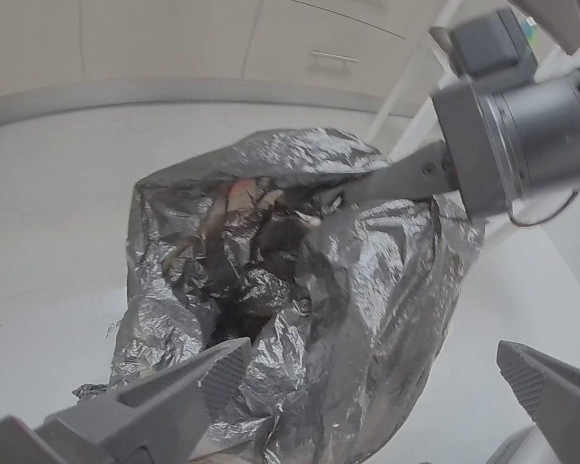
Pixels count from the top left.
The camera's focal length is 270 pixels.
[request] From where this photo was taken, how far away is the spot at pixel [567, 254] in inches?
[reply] 31.5 in
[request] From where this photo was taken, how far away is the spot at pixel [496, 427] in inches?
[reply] 15.5 in
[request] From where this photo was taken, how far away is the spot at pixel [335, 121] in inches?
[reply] 33.6 in
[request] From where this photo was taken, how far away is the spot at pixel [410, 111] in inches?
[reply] 38.5 in
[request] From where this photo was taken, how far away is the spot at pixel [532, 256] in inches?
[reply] 29.8 in
